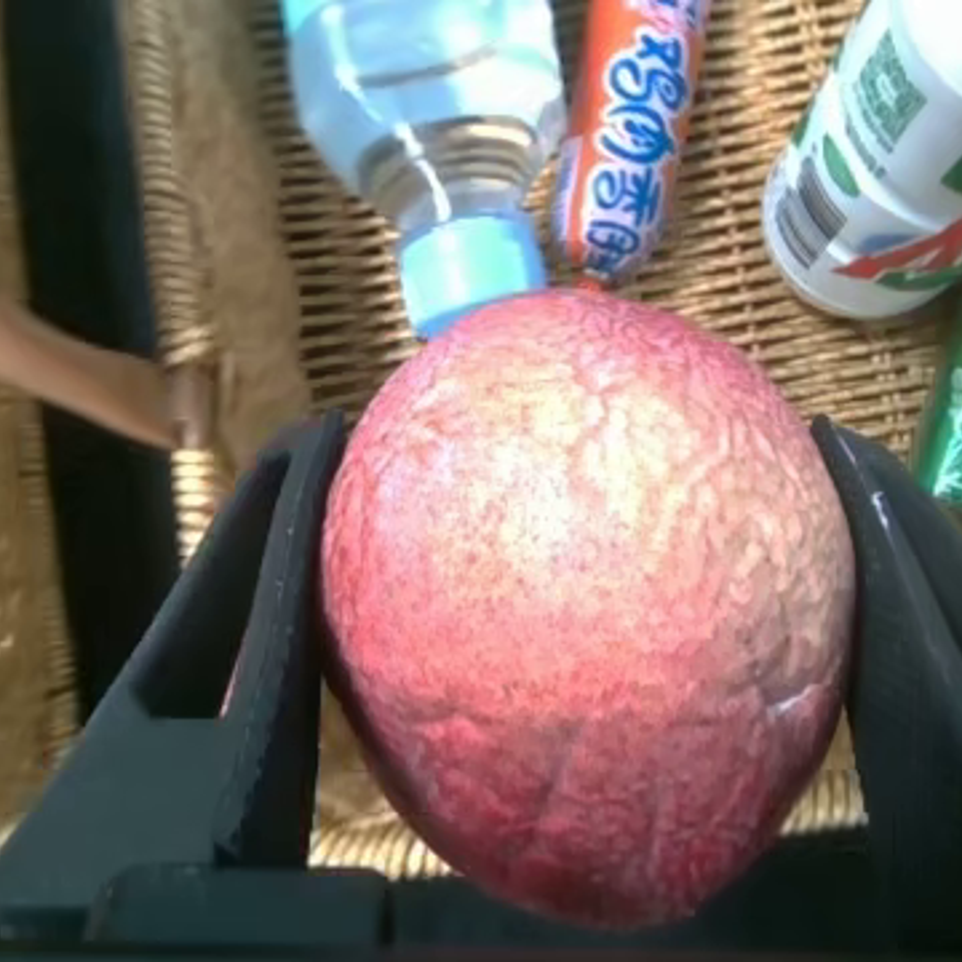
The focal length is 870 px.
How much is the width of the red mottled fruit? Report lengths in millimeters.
My estimate is 64 millimetres.
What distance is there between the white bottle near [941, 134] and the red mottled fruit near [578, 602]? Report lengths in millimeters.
~102 millimetres
